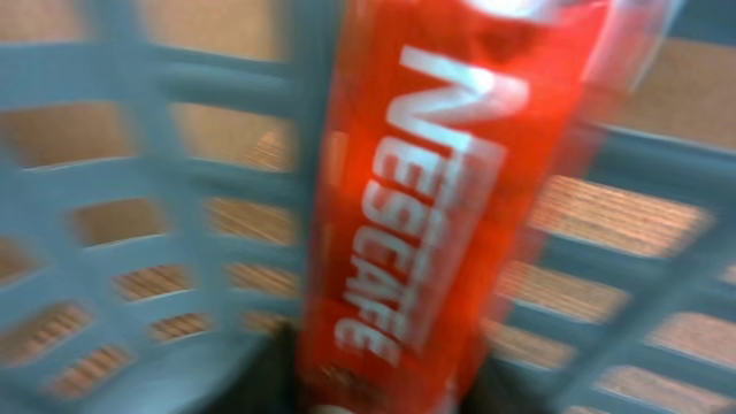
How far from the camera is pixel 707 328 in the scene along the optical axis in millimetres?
185

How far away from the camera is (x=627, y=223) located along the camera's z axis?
23.2 centimetres

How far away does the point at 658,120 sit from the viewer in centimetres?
24.3

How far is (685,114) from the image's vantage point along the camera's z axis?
23.7cm

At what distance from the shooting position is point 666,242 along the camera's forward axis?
22.3 cm

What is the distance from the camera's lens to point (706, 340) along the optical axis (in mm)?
181

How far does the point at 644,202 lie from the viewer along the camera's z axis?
24.3 centimetres

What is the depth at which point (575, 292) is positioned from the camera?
19.5cm
